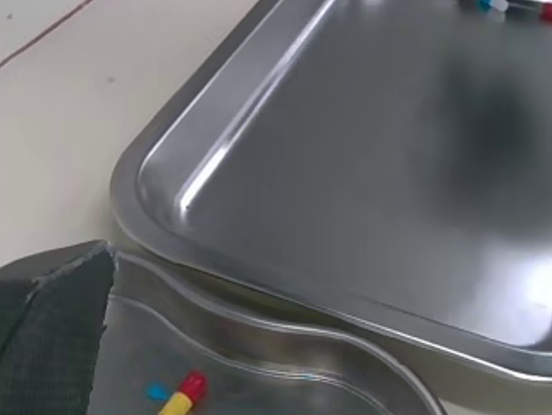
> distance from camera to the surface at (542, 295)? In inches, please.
10.2 inches.
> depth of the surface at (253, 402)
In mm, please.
227 millimeters.
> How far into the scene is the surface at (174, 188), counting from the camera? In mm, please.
290 millimeters.
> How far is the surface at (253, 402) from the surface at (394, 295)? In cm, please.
6.9 centimeters.
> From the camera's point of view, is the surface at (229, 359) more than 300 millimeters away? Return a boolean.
False
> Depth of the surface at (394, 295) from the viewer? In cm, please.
25.9 centimeters.
